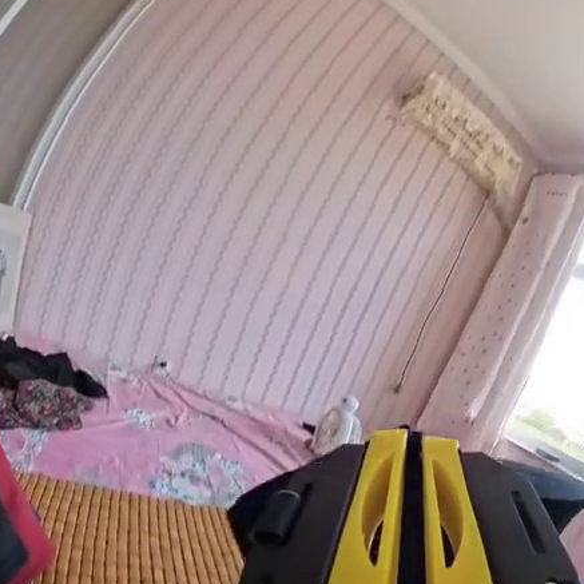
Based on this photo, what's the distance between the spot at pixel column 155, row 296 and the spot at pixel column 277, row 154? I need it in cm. 94.2 centimeters
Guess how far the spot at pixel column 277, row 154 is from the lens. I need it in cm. 207.9 centimeters
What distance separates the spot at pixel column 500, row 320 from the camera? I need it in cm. 220.7 centimeters
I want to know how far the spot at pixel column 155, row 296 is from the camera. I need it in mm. 1967 millimeters
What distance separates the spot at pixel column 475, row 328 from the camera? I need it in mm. 2367 millimeters
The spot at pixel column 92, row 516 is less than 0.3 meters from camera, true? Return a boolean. false
